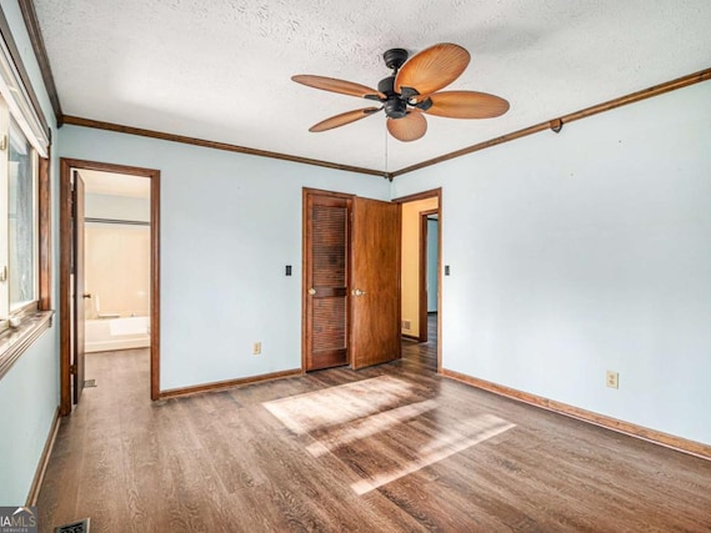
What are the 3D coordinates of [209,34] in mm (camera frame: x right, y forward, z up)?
(-780, 2090, 1241)

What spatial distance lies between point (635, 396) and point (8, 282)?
383 cm

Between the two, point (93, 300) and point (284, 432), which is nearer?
point (284, 432)

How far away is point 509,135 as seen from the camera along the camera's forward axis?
3.59m

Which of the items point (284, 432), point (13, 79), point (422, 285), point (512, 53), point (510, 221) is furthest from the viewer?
point (422, 285)

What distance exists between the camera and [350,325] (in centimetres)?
466

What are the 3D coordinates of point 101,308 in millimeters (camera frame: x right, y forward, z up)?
(-3967, 6133, -664)

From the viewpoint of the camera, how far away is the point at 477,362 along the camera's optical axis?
154 inches

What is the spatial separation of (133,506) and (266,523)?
72 centimetres

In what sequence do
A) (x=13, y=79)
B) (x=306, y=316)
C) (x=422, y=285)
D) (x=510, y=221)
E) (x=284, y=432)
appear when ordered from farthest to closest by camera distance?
(x=422, y=285) → (x=306, y=316) → (x=510, y=221) → (x=284, y=432) → (x=13, y=79)

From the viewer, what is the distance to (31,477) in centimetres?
201

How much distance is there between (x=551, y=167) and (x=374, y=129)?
155 cm

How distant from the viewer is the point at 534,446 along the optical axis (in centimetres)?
261

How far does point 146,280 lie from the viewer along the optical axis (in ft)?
21.1

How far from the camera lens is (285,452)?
2541mm

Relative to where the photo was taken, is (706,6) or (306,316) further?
(306,316)

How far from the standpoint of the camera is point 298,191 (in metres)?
4.37

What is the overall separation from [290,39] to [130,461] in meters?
2.68

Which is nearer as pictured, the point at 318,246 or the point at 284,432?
the point at 284,432

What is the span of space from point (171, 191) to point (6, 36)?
7.00 feet

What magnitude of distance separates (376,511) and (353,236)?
3069 millimetres

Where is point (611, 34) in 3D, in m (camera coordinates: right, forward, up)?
(1.36, 2.07, 1.23)

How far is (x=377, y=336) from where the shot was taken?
188 inches
